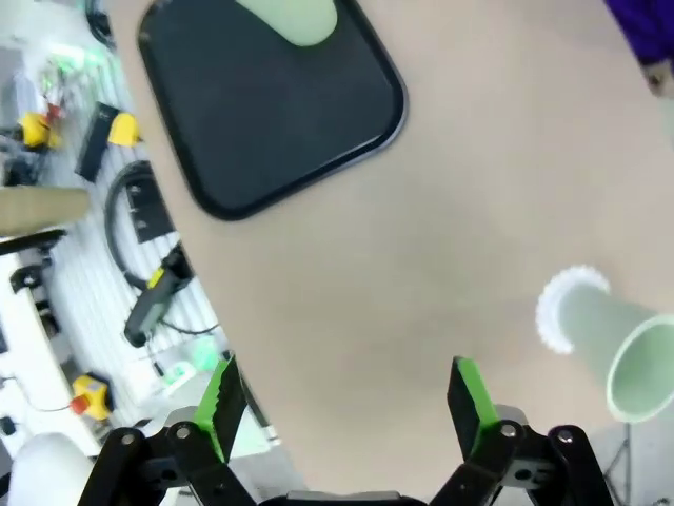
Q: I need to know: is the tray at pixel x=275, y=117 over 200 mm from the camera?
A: yes
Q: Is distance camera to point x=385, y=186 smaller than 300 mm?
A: no
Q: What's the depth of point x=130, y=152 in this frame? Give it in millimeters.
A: 593 mm
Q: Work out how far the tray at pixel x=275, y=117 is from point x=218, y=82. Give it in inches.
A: 3.5 in
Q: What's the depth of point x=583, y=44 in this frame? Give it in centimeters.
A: 31.0 cm
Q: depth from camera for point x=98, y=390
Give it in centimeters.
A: 66.7 cm
